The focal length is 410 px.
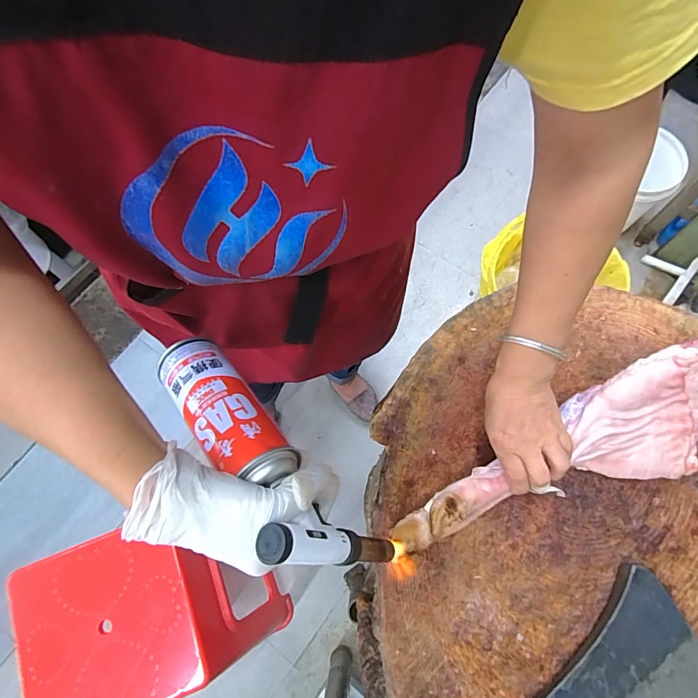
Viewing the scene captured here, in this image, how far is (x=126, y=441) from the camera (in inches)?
10.59

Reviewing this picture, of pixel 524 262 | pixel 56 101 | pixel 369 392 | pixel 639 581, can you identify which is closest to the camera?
pixel 56 101

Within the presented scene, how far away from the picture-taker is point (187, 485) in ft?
0.91

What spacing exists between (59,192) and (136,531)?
20.5 cm

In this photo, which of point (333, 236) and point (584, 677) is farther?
point (584, 677)

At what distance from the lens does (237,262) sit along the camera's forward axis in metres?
0.29

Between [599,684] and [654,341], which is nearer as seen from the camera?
[599,684]

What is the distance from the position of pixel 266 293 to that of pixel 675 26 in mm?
320

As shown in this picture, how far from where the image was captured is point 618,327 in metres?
0.56

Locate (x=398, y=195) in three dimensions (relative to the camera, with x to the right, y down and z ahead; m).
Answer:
(0.033, -0.100, 0.281)

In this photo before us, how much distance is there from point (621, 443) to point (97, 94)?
0.57m

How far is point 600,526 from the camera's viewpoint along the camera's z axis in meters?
0.51

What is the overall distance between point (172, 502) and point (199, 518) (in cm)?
2.1

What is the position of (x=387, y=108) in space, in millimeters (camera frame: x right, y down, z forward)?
(20, -122, 222)

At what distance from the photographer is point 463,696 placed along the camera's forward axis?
1.390 feet

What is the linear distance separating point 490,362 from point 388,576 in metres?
0.30

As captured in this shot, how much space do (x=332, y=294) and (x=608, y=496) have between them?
44.1cm

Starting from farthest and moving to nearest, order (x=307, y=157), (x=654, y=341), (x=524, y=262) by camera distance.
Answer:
(x=654, y=341)
(x=524, y=262)
(x=307, y=157)

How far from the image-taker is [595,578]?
0.48 meters

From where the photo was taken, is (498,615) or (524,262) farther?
(498,615)

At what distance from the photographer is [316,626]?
112.0 cm

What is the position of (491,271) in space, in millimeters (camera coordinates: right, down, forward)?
(351, -185, 1030)

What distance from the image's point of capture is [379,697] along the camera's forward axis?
44.9 cm
